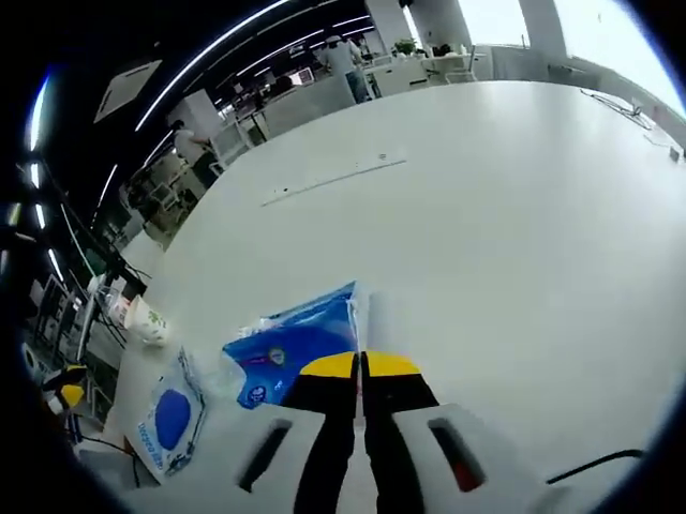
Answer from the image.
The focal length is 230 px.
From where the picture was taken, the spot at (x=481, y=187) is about 273 mm away.
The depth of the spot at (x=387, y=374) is 83 mm.
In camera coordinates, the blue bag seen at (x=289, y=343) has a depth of 156 mm.
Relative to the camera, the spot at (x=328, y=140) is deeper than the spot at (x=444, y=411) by 559 mm.
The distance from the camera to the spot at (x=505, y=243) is 208 mm.
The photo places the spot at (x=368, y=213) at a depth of 320 mm.
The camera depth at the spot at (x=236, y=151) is 2410 mm.
